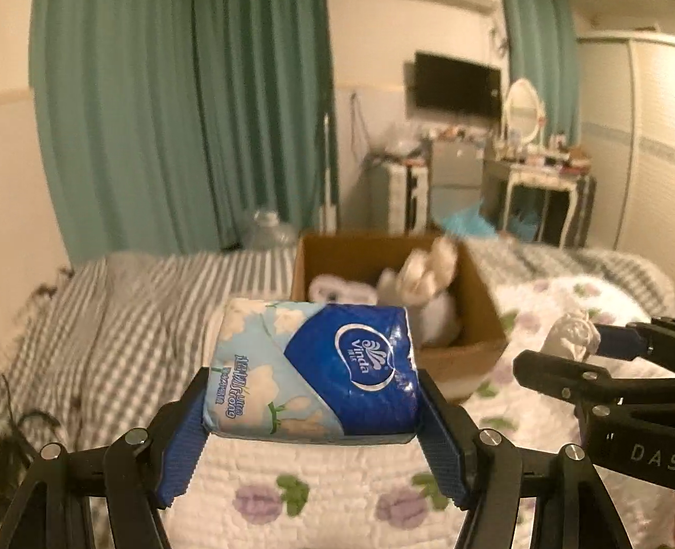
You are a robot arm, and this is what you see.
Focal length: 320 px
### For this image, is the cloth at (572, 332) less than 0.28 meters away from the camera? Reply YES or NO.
YES.

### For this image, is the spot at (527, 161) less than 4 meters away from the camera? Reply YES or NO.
YES.

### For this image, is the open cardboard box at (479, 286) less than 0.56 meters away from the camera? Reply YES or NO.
YES.

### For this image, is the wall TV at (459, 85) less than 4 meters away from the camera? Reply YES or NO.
YES.

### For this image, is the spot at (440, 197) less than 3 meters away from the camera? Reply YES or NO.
YES.

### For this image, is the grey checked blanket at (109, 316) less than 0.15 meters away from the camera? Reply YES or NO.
NO.

